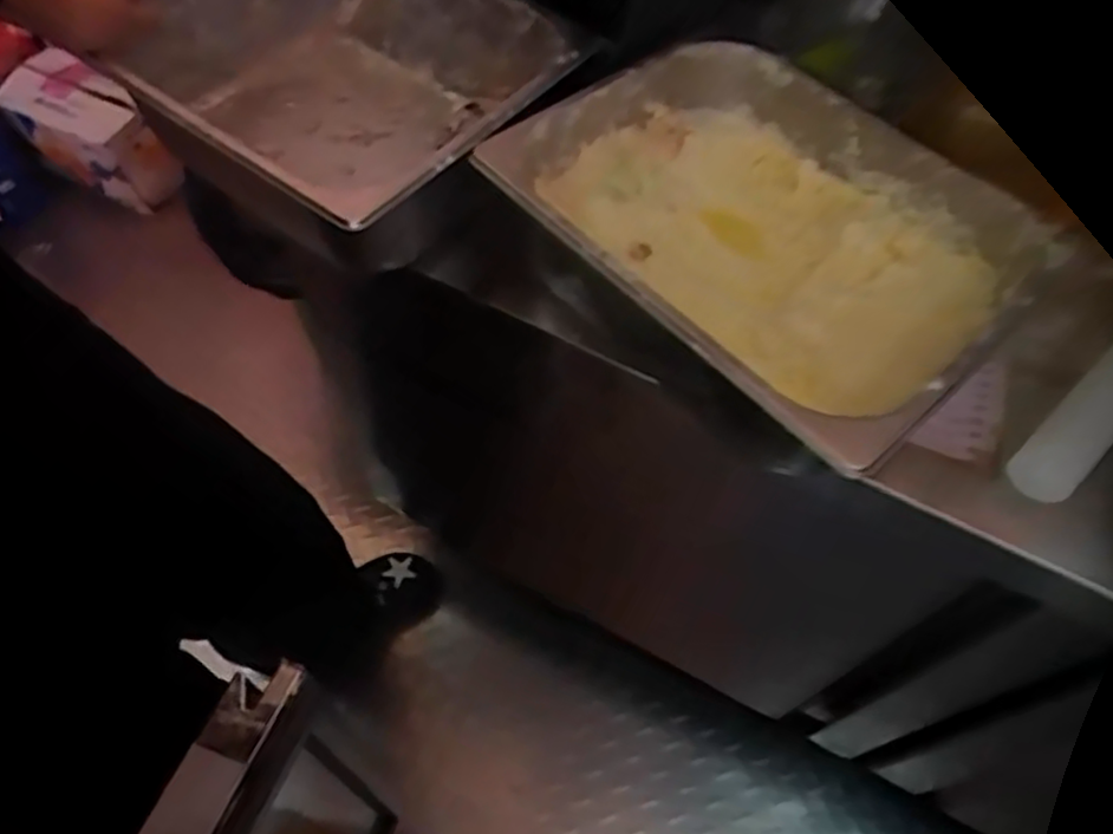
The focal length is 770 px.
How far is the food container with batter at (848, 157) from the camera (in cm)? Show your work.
Edges: (611, 76), (971, 375)
True size ≈ 32.0 cm
Apparent size = √((971 − 611)² + (375 − 76)²) = 468 px
Distance from the camera = focal length × true size ÷ apparent size = 770 × 32.0 ÷ 468 = 52.6 cm
